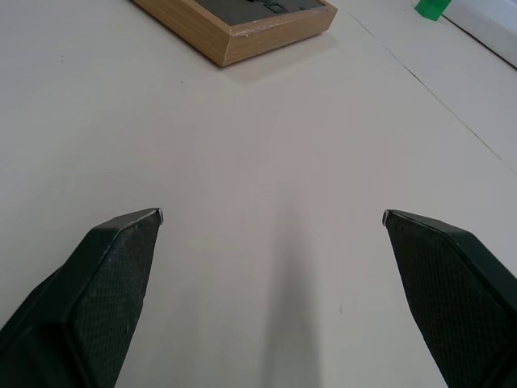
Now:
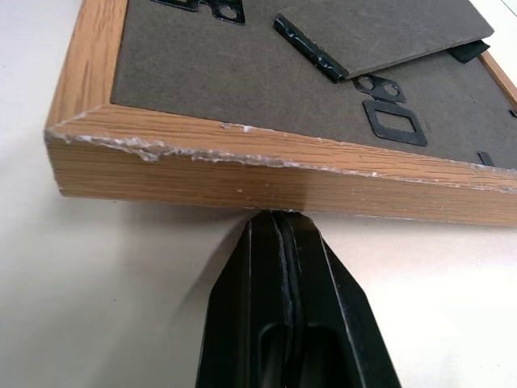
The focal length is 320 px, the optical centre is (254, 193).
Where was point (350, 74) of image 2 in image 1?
out of view
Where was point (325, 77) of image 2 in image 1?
out of view
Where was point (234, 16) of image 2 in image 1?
out of view
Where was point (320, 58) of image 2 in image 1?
out of view
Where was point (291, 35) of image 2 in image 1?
out of view
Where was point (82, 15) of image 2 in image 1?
out of view
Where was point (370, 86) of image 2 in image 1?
out of view
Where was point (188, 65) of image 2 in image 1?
out of view
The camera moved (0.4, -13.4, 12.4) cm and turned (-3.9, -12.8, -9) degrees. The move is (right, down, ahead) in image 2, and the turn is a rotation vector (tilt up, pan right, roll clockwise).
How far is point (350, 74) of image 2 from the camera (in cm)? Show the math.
In image 1: out of view, so can't triangulate
Estimated depth ≈ 10.5 cm
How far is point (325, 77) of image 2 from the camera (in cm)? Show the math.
In image 1: out of view, so can't triangulate
Estimated depth ≈ 10.6 cm
